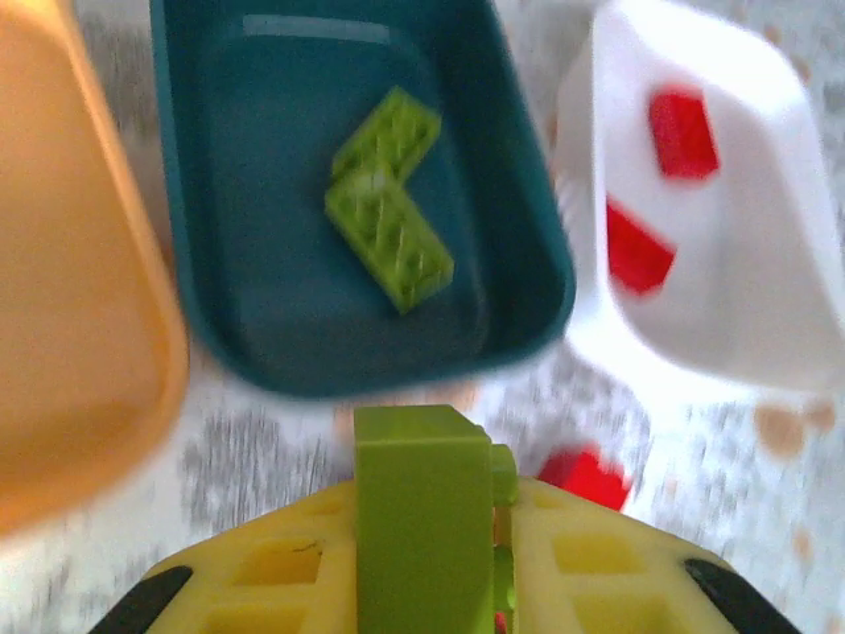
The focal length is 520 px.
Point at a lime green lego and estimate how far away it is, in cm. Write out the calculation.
Location: (416, 476)
Endpoints: (357, 519), (493, 519)
Size in pixels = 493 - 357 = 136 px
Real size ≈ 1.9 cm
Depth = focal length · real size / size in pixels = 520 · 1.9 / 136 = 7.3 cm
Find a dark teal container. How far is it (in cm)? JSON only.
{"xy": [264, 198], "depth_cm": 26.7}
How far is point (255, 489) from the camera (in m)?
0.227
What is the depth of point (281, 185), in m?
0.272
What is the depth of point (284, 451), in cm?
23.6
